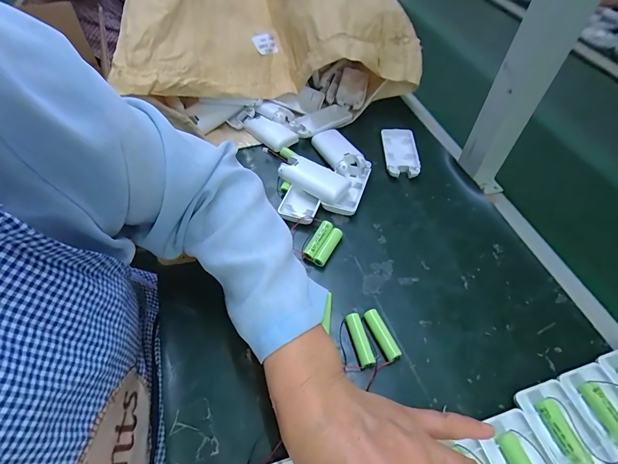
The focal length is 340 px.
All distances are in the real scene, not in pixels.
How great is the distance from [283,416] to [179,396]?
0.121 metres

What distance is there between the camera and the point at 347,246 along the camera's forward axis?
39.7 cm

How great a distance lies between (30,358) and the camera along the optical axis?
17.0 cm

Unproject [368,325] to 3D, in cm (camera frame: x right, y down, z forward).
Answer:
(5.8, 9.2, 33.1)

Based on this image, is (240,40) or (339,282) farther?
(240,40)

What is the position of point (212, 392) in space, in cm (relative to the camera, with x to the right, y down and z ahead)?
(-8.7, 14.4, 30.5)

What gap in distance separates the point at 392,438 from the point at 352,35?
45.8cm

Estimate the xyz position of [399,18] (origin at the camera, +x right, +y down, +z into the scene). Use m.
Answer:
(0.124, -0.292, 0.462)

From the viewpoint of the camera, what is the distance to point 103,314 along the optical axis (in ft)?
0.710

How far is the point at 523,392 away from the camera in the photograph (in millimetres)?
287

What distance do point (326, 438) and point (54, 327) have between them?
0.561 ft

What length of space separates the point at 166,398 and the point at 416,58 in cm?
50.7

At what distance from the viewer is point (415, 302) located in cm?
35.1

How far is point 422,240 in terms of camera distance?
1.307ft

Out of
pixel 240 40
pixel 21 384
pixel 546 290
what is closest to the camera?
pixel 21 384

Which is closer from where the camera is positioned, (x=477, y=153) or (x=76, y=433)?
(x=76, y=433)

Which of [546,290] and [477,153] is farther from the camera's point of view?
[477,153]

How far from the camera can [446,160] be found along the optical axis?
474 millimetres

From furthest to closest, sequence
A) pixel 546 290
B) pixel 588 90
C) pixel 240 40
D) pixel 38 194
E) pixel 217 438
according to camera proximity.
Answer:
pixel 588 90 > pixel 240 40 > pixel 546 290 > pixel 217 438 > pixel 38 194

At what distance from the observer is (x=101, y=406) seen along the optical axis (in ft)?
0.692

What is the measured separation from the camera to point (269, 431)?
0.937ft

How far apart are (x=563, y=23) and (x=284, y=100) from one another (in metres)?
0.351

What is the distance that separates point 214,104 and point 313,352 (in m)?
0.399
